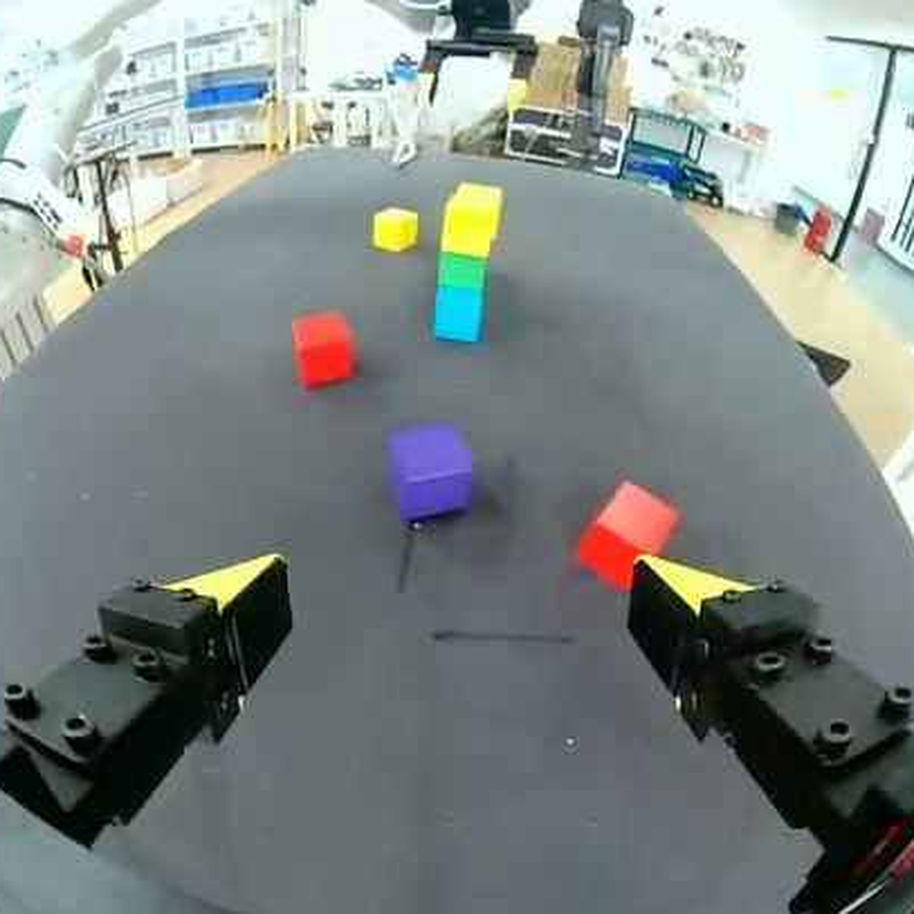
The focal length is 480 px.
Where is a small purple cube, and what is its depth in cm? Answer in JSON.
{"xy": [430, 459], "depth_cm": 20.0}
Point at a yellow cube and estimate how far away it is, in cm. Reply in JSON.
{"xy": [396, 227], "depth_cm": 41.1}
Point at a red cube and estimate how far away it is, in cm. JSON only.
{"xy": [634, 524], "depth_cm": 18.3}
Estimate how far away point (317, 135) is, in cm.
344.5
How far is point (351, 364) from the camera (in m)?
0.274
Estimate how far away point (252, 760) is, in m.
0.116
